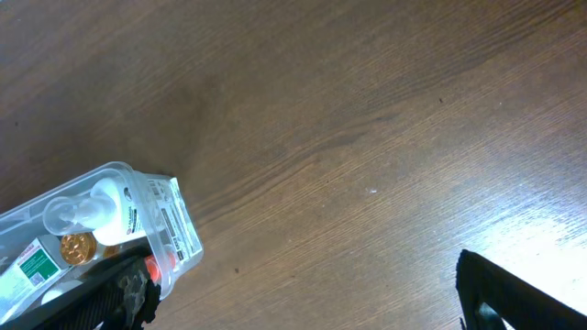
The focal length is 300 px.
Operator: What is the projected distance from the fingertips to the container at <153, 189> along the approach direction? I need it in mm. Just the number.
Robot: 191
Operator: Moving forward 340 mm along where it's aimed, does the hand stay short of the bottle at <101, 214>?
Robot: No.
Operator: Is the gripper more to the left than the bottle at <101, 214> is?
Robot: No.
Operator: Need the left-right offset of the container at <153, 189> wrt the fingertips. I need it in mm.
Robot: 141 to the left
